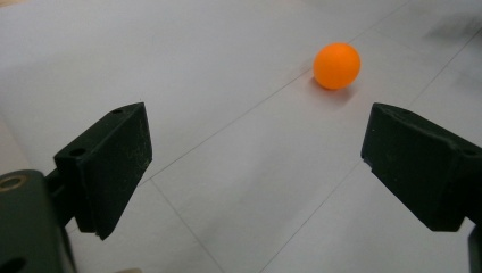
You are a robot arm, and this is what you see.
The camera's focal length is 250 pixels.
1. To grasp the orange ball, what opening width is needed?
4 centimeters.
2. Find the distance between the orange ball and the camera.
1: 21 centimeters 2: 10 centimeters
1: 21 centimeters
